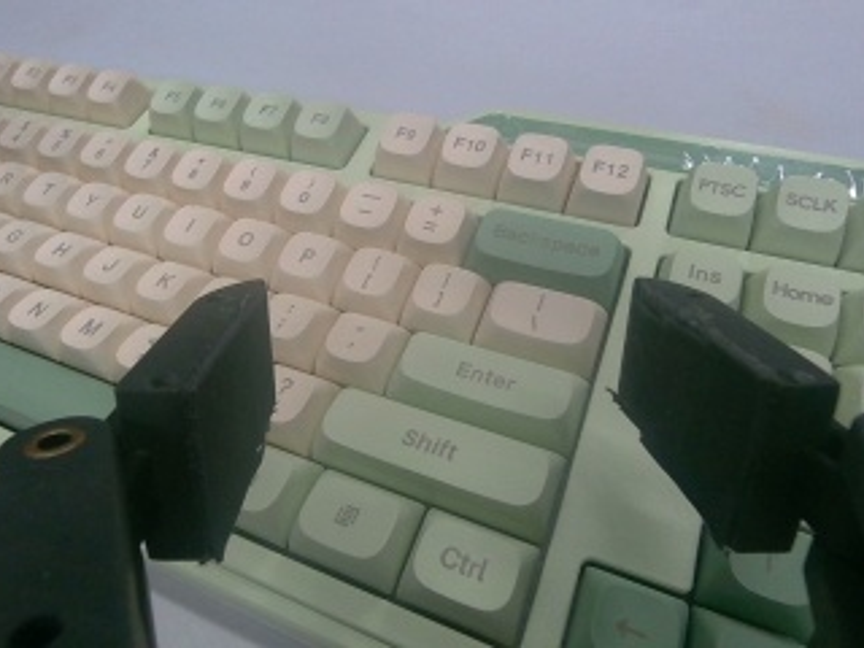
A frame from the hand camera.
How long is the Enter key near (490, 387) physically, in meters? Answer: 0.039 meters
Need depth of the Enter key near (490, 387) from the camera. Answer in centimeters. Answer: 12.4 centimeters
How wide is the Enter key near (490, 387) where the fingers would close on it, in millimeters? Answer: 16 millimeters
